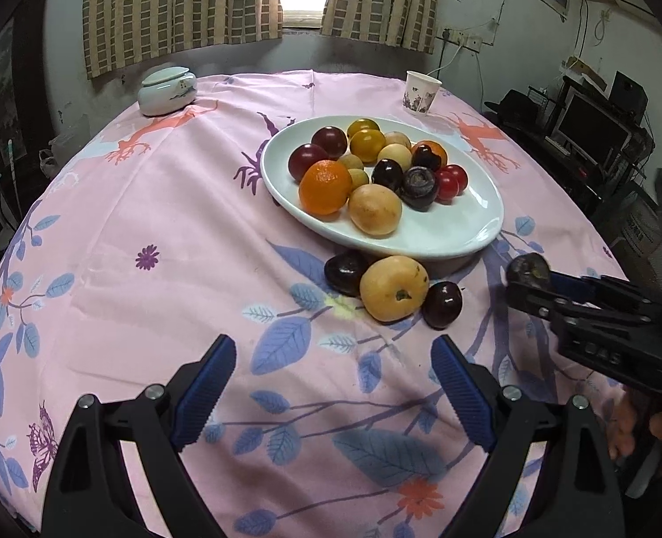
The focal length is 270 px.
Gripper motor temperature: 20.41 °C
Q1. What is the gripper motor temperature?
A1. The gripper motor temperature is 20.41 °C.

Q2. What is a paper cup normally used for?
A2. Holding drinks

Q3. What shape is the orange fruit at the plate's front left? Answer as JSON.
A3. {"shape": "round"}

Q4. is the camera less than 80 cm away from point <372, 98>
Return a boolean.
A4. True

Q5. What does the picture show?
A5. A table with a pink leaf-patterned cloth holds a white plate of assorted fruit, with a few more pieces in front of it and black gripper jaws in the foreground.

